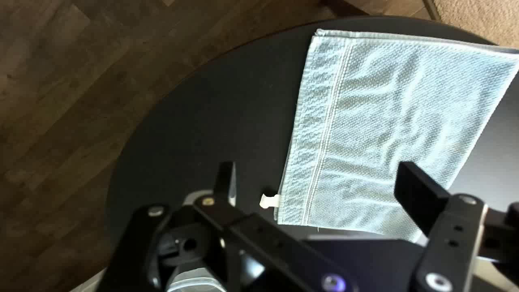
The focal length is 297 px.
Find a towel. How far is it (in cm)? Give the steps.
Position in the image: (385, 130)
Edges: (295, 115), (470, 151)
Span in pixels = sqrt((470 - 295)^2 + (151 - 115)^2) = 179 px
Real span: about 34.1 cm
Distance from the camera = focal length * real span / span in pixels = 297 * 34.1 / 179 = 56.6 cm
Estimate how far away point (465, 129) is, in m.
0.534
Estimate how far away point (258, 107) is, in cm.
51.5
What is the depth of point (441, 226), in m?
0.094
